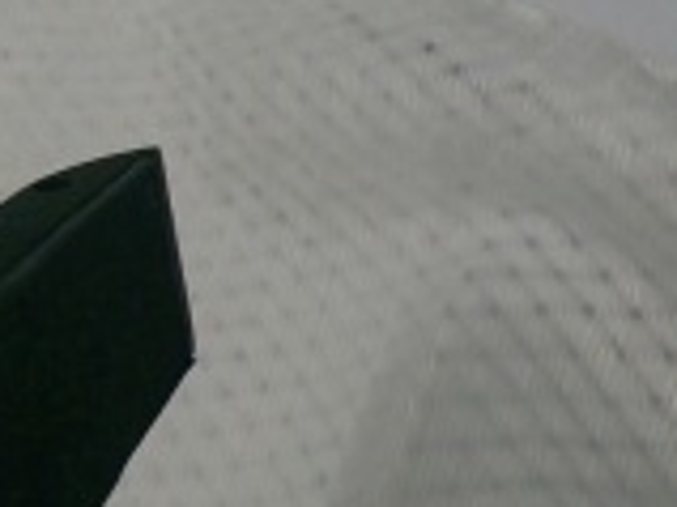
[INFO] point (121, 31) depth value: 8.3 inches.
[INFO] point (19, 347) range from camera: 3.0 inches.
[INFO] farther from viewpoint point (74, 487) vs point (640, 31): Point (640, 31).
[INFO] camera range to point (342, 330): 6.7 inches.
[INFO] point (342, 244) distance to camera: 7.0 inches.
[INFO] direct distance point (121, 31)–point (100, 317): 5.4 inches.
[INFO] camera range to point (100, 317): 3.4 inches.
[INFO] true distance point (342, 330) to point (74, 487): 3.6 inches.
